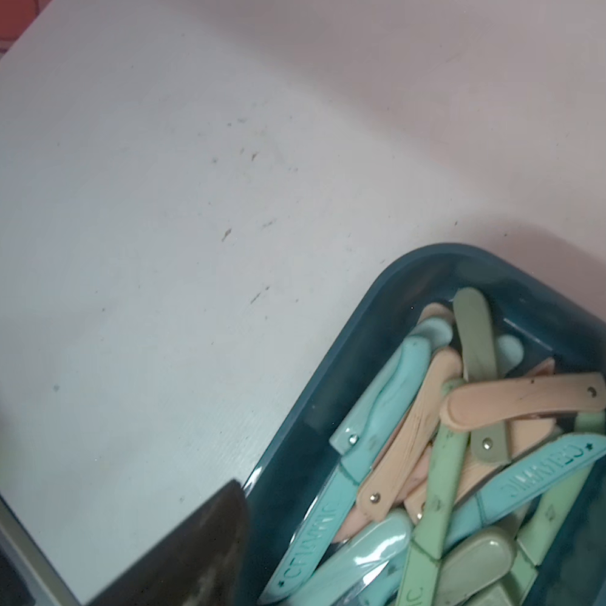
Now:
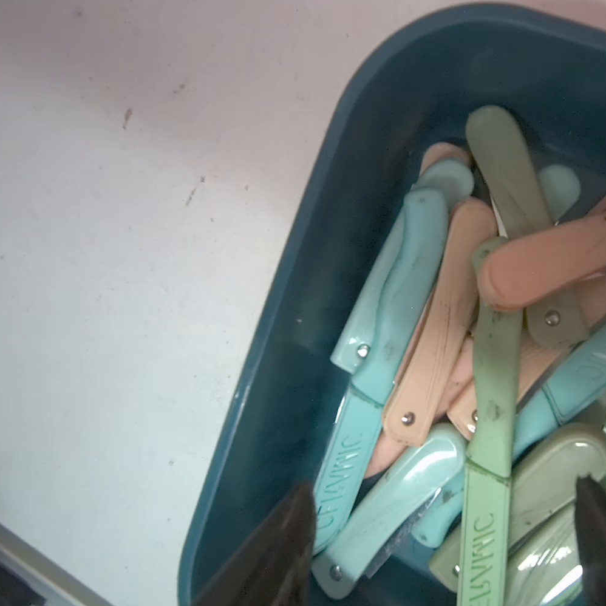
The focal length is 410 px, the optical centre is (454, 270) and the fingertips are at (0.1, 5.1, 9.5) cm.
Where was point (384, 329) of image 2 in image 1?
[371, 426]
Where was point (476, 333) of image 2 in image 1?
[435, 443]
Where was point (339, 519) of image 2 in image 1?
[305, 573]
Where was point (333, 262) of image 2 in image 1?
[345, 370]
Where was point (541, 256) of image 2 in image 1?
[484, 399]
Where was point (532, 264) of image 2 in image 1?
[477, 403]
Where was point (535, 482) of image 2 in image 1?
[457, 568]
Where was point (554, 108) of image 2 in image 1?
[512, 296]
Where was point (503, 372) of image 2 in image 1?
[448, 475]
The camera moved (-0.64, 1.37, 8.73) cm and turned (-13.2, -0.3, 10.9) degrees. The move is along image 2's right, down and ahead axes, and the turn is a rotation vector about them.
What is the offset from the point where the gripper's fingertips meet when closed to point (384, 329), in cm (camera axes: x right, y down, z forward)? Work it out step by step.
Match in image 1: (371, 426)
Lens distortion: small, but non-square pixels can throw off triangulation
Depth by eye: about 18.6 cm
Right of the camera: about -3.2 cm
Down from the camera: about 2.5 cm
From the fingertips = (right, down, depth) - fingertips = (-3.2, 2.5, 18.6) - (0.1, 5.1, 9.5) = (-3.3, -2.6, 9.1) cm
Is that point where the fingertips would close? no
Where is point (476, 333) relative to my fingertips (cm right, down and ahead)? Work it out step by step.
Match in image 1: (435, 443)
Lens distortion: small, but non-square pixels can throw off triangulation
Depth by eye: about 18.1 cm
Right of the camera: about 1.0 cm
Down from the camera: about 2.6 cm
From the fingertips = (right, down, depth) - fingertips = (1.0, 2.6, 18.1) - (0.1, 5.1, 9.5) = (0.9, -2.5, 8.6) cm
Is that point where the fingertips would close? no
